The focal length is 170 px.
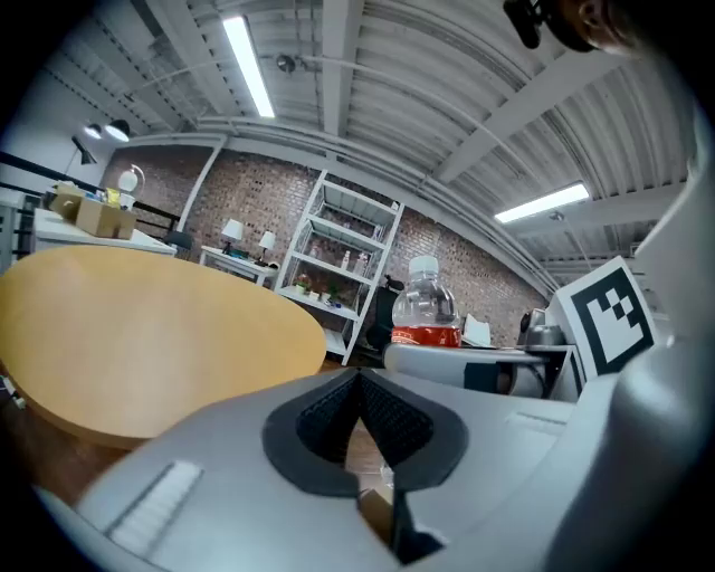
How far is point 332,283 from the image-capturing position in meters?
2.362

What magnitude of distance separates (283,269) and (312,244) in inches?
30.92

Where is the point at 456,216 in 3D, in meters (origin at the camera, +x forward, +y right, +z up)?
(2.495, 1.745, 1.171)

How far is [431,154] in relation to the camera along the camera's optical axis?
185.6cm

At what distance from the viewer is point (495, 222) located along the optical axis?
6.762 ft

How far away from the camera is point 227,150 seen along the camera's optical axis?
6.599 feet

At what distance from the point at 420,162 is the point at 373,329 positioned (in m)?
2.453

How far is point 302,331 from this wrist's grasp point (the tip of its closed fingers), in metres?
0.442

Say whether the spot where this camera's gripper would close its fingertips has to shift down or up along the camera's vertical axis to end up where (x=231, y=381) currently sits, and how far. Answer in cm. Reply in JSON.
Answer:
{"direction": "down", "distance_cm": 9.0}

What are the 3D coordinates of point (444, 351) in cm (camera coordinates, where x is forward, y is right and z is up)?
(9.2, 5.5, -4.1)

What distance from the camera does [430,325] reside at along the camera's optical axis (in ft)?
0.403

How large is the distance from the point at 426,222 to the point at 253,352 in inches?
109.54

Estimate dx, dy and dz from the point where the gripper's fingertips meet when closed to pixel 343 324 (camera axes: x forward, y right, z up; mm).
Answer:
(2306, -160, -531)

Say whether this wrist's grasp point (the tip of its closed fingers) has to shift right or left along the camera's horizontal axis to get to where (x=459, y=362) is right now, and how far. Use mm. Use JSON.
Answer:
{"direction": "right", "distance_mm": 54}

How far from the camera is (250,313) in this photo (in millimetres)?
482

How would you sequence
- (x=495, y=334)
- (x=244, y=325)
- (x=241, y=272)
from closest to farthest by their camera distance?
(x=244, y=325) < (x=241, y=272) < (x=495, y=334)

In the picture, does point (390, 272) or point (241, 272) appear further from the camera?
point (390, 272)

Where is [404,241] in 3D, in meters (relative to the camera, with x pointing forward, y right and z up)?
(2.434, 0.769, 0.647)

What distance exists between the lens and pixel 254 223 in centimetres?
218.8

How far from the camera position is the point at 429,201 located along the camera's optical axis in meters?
2.440

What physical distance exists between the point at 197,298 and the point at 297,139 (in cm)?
256.9

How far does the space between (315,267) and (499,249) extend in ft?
11.159

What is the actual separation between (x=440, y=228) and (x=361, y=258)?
159.0 cm

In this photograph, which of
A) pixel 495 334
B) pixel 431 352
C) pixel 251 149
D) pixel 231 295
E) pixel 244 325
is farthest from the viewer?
pixel 495 334

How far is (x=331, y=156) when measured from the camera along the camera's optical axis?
2180 millimetres

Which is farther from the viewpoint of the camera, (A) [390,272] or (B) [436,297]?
(A) [390,272]

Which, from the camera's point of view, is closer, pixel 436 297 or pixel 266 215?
pixel 436 297
